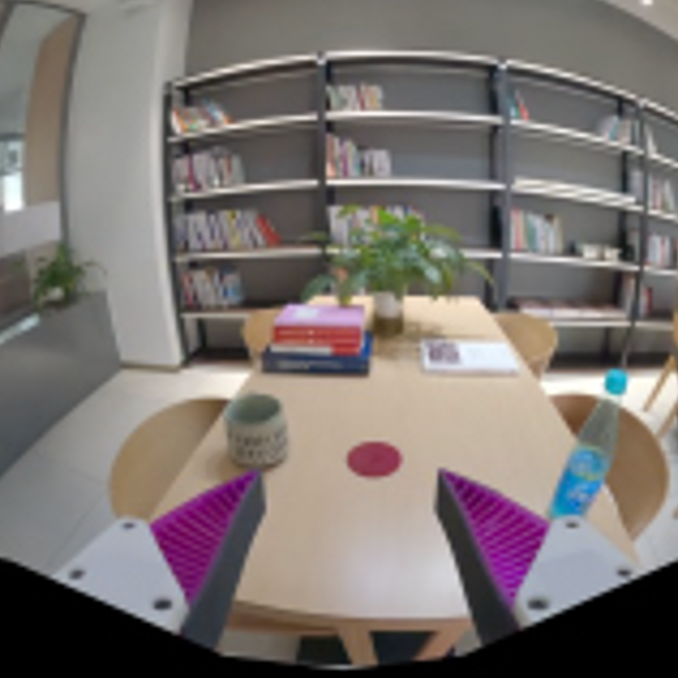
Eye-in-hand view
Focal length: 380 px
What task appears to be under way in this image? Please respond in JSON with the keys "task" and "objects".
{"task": "tabletop manipulation with a two-fingered gripper, possibly placing the cup on the coaster", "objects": ["cup", "red coaster"]}
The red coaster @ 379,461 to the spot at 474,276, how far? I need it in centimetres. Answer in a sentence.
The Euclidean distance from the red coaster @ 379,461 to the spot at 474,276 measures 211.4 centimetres.
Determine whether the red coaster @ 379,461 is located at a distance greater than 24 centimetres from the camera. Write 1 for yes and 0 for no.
1
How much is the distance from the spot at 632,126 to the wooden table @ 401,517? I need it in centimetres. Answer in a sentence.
In the real scene, the spot at 632,126 and the wooden table @ 401,517 are separated by 286.0 centimetres, point to point.
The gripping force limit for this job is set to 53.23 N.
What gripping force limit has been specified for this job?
The specified gripping force limit is 53.23 N.
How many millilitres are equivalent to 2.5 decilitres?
2.5 decilitres are equivalent to 250 millilitres.
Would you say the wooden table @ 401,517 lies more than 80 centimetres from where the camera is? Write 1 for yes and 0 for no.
0
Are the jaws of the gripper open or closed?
The jaws of the gripper are open.
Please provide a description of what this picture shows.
A two-fingered gripper with purple inner surfaces faces a wooden table holding a cup, a round red coaster, a stack of books, a potted plant and a bottle, with bookshelves in the background.
